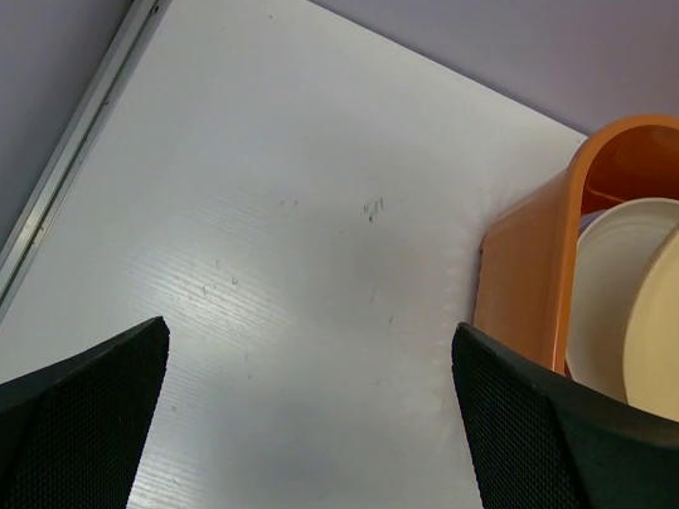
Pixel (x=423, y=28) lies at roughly 47.0 centimeters from the camera.
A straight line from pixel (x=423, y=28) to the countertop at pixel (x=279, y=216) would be 22.5 centimeters long.
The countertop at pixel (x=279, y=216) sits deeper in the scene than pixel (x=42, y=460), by 35.7 centimeters.
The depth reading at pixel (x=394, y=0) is 44.9 centimeters.
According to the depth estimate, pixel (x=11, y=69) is 35.5 centimeters from the camera.
